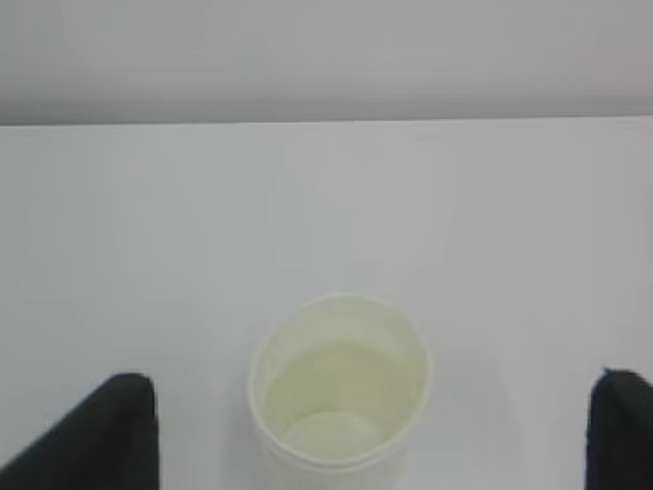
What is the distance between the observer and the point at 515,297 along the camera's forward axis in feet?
1.52

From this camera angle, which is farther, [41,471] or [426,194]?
[426,194]

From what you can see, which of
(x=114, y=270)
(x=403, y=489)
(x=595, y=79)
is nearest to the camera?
(x=403, y=489)

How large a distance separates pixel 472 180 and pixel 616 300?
118 mm

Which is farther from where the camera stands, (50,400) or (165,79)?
(165,79)

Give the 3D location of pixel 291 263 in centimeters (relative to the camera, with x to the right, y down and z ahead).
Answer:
(-1.9, 1.0, 48.0)

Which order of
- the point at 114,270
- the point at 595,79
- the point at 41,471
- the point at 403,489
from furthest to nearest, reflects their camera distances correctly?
the point at 595,79
the point at 114,270
the point at 403,489
the point at 41,471

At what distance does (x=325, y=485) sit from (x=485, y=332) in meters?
0.16

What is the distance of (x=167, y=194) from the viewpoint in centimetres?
52.2

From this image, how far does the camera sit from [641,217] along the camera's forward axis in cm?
50.8

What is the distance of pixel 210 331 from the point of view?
1.466 ft

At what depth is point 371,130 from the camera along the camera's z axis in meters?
0.57

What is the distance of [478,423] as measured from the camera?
0.41 metres

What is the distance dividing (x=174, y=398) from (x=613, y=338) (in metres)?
0.22

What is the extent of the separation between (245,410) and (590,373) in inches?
6.61

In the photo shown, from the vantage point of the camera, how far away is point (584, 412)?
41.1 cm

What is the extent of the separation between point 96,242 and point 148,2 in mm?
152

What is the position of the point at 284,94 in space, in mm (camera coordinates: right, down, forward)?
(-28, -102, 590)

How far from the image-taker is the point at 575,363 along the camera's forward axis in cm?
43.2

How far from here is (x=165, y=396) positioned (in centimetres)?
41.8

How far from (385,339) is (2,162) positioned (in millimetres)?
303

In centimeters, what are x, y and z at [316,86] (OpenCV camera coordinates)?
(-0.7, -10.7, 58.5)

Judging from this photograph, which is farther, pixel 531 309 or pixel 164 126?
pixel 164 126
